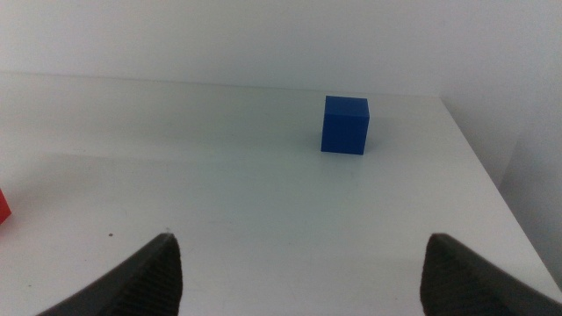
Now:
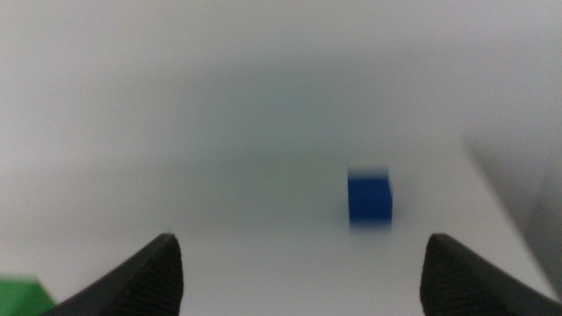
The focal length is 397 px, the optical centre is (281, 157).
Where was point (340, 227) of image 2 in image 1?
[311, 152]
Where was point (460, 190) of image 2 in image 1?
[434, 137]
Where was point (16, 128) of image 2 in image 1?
out of view
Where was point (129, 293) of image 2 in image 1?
on the gripper
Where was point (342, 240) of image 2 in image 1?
[313, 161]
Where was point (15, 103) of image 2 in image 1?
out of view
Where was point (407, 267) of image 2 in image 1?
[376, 186]
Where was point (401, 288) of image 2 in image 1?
[369, 200]
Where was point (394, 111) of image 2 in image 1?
[375, 75]
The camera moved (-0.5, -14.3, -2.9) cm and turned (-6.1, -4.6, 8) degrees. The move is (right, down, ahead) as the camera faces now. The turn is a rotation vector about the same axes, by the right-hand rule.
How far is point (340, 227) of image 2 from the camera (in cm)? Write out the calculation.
In image 1: (311, 152)
Lens distortion: small
Without the rotation = (311, 152) rotated by (6.1, 4.6, -8) degrees = (340, 103)
Parallax in y = 103 - 227 = -124 px
Pixels from centre = 103 - 157 = -54 px
Depth = (focal length * move down - pixels from centre * move ahead) / parallax = (397 * (-14.3) - (-54) * (-2.9)) / (-124) = (-5677.1 - 156.6) / (-124) = -5833.7 / (-124) = 47.0 cm
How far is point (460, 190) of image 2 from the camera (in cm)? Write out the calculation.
In image 1: (434, 137)
Lens distortion: small
Without the rotation = (434, 137) rotated by (6.1, 4.6, -8) degrees = (467, 68)
Parallax in y = 68 - 190 = -122 px
Pixels from centre = 68 - 157 = -89 px
Depth = (focal length * move down - pixels from centre * move ahead) / parallax = (397 * (-14.3) - (-89) * (-2.9)) / (-122) = (-5677.1 - 258.1) / (-122) = -5935.2 / (-122) = 48.6 cm
